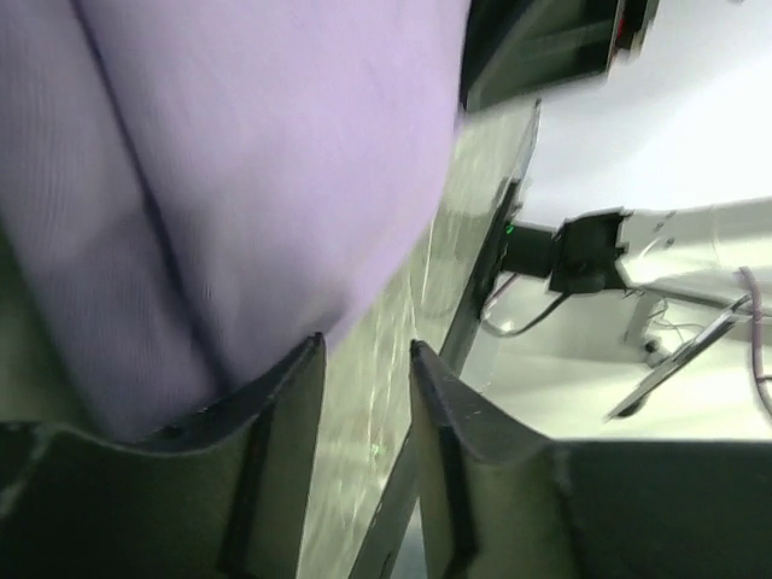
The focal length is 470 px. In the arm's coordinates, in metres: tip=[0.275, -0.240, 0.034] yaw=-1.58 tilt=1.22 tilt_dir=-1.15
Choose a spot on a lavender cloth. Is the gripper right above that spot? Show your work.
Lavender cloth: pixel (282, 129)
Where the gripper would land: (289, 330)
Error right in the picture ~ -0.021 m
Error up in the picture ~ 0.069 m
Picture right, in the arm's axes = (cos(yaw), sin(yaw)) = (cos(-1.58), sin(-1.58)) = (-0.009, -1.000)
Picture up, in the arm's axes = (-sin(yaw), cos(yaw)) = (1.000, -0.009)
Move = error right * picture right + error up * picture up = -0.021 * (-0.009, -1.000) + 0.069 * (1.000, -0.009) = (0.069, 0.020) m
New position = tip + move = (0.275, -0.240) + (0.069, 0.020) = (0.344, -0.220) m
Distance to move = sqrt(0.069**2 + 0.020**2) = 0.072 m
Lined up (within 0.02 m)? 0.072 >= 0.02, so no
